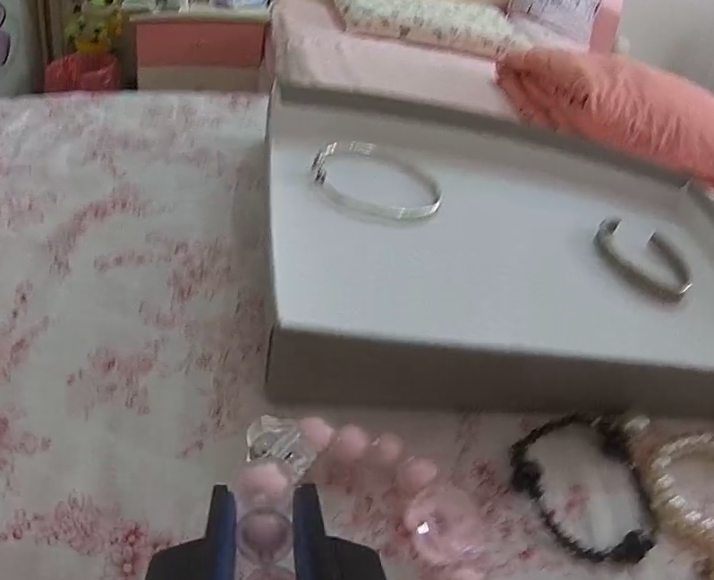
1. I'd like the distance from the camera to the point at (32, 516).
13 centimetres from the camera.
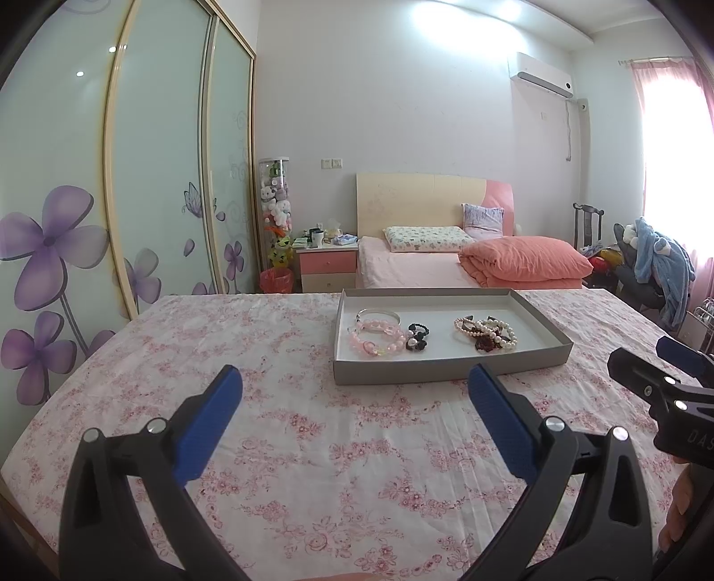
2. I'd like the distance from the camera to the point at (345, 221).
231 centimetres from the camera.
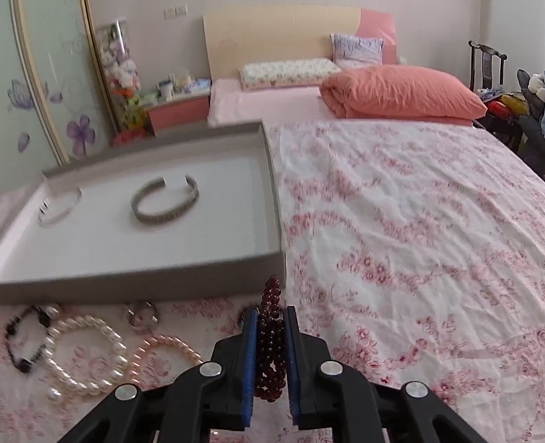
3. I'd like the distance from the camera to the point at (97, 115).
168 centimetres from the camera.
